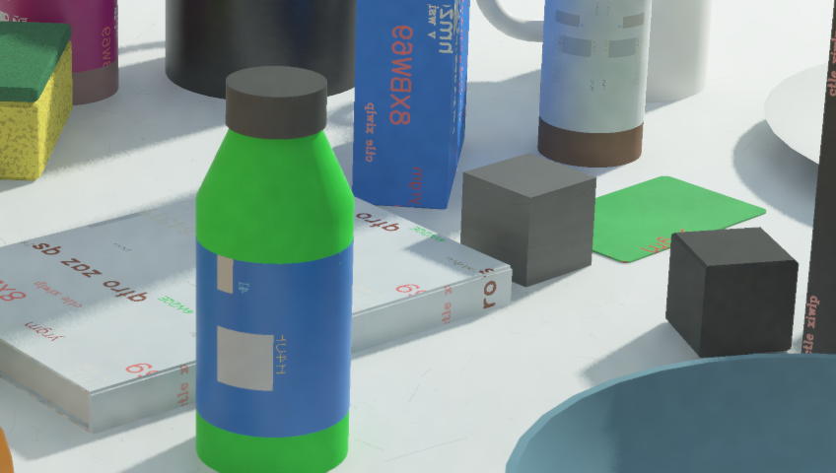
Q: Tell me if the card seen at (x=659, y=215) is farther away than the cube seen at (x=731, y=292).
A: Yes.
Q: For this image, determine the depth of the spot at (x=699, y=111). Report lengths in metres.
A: 1.120 m.
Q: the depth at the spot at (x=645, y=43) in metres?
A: 1.040 m.
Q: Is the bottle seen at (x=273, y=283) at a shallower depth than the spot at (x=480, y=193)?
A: Yes.
